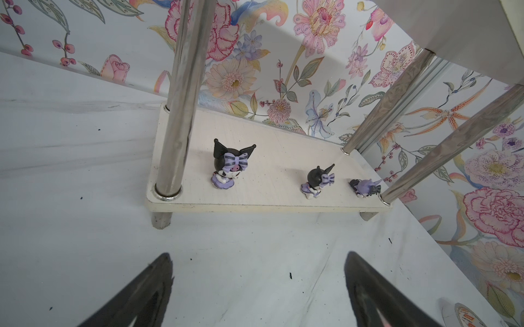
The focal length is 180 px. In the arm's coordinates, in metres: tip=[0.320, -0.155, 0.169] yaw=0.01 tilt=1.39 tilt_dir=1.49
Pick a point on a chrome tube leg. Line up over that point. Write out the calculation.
Chrome tube leg: pixel (475, 126)
Where the gripper would land: below the picture
Error right in the picture: about 0.363 m
Error up in the picture: about 0.231 m
Picture right, in the arm's axes = (cos(yaw), sin(yaw)) = (cos(0.01), sin(0.01)) = (1.000, 0.010)
Picture up, in the arm's axes = (-sin(yaw), cos(yaw)) = (-0.010, 1.000)
Move = error right * picture right + error up * picture up = 0.363 * (1.000, 0.010) + 0.231 * (-0.010, 1.000) = (0.361, 0.235) m
New position = tip + move = (0.320, -0.155) + (0.361, 0.235) = (0.681, 0.080) m
Length of the move = sqrt(0.361^2 + 0.235^2) = 0.431 m
Already lined up (within 0.02 m)? 0.431 >= 0.02, so no
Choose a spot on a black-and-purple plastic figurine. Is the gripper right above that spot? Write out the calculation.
Black-and-purple plastic figurine: pixel (319, 179)
Where the gripper would land: below the picture
Error right in the picture: about 0.132 m
Error up in the picture: about 0.164 m
Picture right, in the arm's axes = (cos(yaw), sin(yaw)) = (cos(0.01), sin(0.01)) = (1.000, 0.010)
Picture up, in the arm's axes = (-sin(yaw), cos(yaw)) = (-0.010, 1.000)
Move = error right * picture right + error up * picture up = 0.132 * (1.000, 0.010) + 0.164 * (-0.010, 1.000) = (0.130, 0.165) m
New position = tip + move = (0.320, -0.155) + (0.130, 0.165) = (0.450, 0.010) m
Length of the move = sqrt(0.130^2 + 0.165^2) = 0.210 m
Lined up (within 0.02 m)? 0.210 >= 0.02, so no
